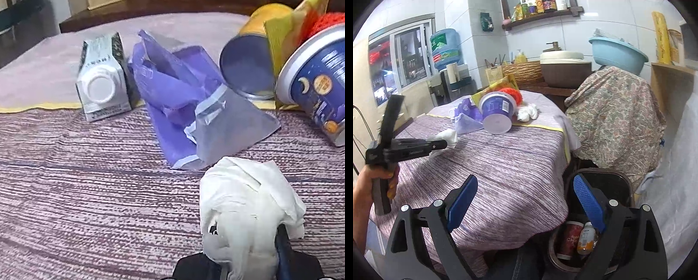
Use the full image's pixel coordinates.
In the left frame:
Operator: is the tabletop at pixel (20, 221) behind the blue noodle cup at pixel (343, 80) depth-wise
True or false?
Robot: true
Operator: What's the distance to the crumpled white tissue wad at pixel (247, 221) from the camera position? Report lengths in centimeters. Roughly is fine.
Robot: Around 11 cm.
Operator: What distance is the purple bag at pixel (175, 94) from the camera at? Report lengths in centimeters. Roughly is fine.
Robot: The depth is 18 cm.
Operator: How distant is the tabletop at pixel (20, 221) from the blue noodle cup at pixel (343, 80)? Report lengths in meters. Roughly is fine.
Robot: Approximately 0.25 m.
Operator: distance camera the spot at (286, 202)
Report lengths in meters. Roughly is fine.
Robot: Roughly 0.11 m from the viewpoint.
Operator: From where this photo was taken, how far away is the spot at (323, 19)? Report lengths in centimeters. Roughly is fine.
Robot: Looks like 18 cm.
